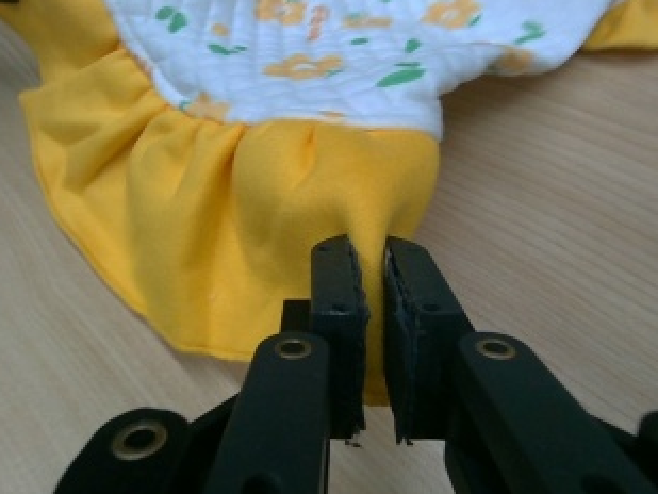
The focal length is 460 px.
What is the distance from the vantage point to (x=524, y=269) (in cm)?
15.6

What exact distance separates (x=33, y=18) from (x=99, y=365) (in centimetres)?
16.5

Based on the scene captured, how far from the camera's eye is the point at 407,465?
0.426 ft

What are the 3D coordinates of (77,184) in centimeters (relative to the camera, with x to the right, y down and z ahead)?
(-10.6, -2.6, 19.2)

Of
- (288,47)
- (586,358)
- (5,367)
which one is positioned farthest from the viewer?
(288,47)

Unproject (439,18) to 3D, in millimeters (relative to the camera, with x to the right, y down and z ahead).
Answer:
(50, -103, 207)

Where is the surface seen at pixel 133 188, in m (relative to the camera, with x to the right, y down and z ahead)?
(-0.068, -0.020, 0.159)

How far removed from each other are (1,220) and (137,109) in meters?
0.083

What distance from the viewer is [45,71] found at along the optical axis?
0.219 metres

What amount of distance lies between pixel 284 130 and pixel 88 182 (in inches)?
4.29

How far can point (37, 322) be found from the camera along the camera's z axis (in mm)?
170

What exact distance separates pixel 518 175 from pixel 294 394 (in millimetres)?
146

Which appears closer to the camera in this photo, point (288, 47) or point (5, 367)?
point (5, 367)

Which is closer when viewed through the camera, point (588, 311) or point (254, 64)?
point (588, 311)

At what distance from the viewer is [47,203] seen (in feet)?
0.649

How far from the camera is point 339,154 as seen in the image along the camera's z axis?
0.382 ft

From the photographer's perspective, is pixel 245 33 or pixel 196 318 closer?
pixel 196 318

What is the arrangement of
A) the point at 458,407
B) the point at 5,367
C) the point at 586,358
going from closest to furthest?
the point at 458,407
the point at 586,358
the point at 5,367

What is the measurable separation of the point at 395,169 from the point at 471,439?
0.071 metres

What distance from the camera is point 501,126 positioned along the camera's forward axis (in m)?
0.190

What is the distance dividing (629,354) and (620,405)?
0.016 meters

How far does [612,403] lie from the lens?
132 mm

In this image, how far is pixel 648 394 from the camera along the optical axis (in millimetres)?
131
